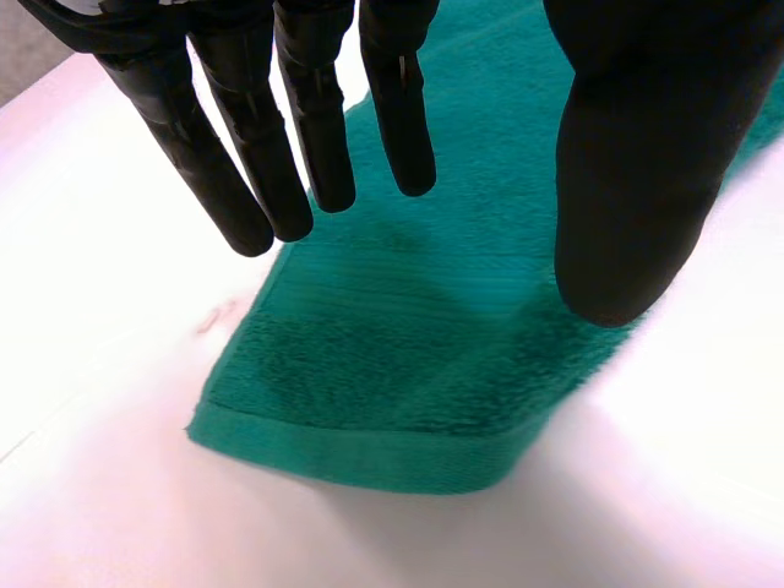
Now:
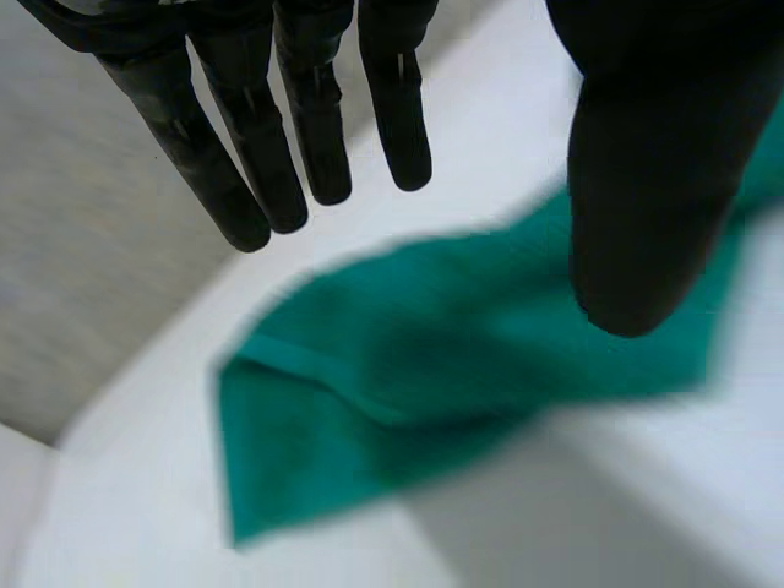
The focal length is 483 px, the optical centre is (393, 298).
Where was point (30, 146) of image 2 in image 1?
out of view
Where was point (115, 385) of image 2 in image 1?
out of view
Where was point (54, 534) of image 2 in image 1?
out of view
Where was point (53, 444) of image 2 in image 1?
out of view
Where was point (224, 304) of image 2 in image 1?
[69, 88]
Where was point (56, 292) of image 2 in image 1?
out of view
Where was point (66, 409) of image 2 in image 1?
out of view
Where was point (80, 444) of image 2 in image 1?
out of view
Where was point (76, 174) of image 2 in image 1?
out of view
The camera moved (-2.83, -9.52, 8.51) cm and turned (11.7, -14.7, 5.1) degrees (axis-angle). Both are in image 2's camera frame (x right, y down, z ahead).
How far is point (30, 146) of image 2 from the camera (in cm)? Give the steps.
In image 1: out of view, so can't triangulate
Depth ≈ 51.3 cm
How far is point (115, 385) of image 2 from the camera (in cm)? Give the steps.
In image 1: out of view, so can't triangulate
Depth ≈ 60.6 cm
